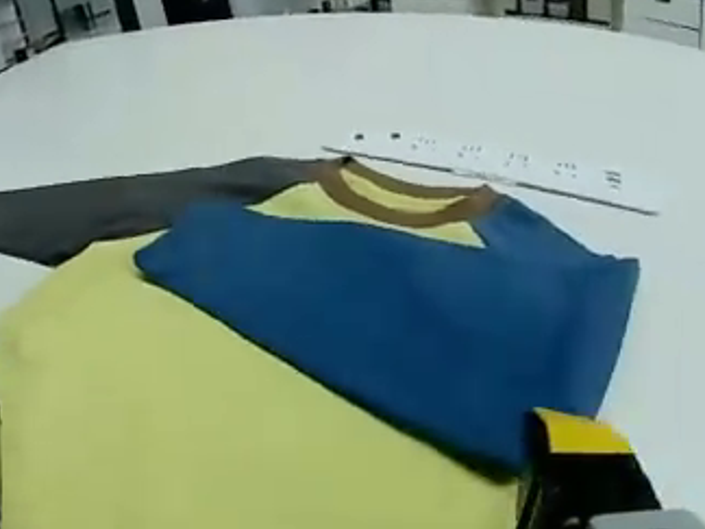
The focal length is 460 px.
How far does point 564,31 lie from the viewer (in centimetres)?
65.2

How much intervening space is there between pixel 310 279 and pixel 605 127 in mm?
332

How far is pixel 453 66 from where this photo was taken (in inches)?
21.37

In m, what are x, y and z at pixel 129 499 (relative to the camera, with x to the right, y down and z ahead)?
(-0.085, 0.103, 0.158)

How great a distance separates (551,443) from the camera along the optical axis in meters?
0.093

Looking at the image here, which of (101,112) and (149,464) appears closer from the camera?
(149,464)

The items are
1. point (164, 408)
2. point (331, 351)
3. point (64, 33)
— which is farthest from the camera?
point (64, 33)

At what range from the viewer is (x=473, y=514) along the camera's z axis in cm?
15.5

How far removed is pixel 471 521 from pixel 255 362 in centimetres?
12.6

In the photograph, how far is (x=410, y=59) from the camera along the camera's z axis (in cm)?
57.2

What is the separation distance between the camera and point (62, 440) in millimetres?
177

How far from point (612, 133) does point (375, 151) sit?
0.235 m

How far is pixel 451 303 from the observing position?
0.239m

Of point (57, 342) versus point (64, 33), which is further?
point (64, 33)

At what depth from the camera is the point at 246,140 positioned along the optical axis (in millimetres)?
432

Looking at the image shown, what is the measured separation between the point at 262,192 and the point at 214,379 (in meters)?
0.180

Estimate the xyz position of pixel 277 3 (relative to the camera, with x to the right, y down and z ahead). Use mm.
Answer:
(-421, -1647, 2539)

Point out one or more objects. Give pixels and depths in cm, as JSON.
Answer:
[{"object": "garment", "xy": [251, 447], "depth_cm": 17.7}, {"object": "blue sleeve", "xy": [403, 305], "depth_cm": 24.0}, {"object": "white power strip", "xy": [492, 164], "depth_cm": 35.5}]
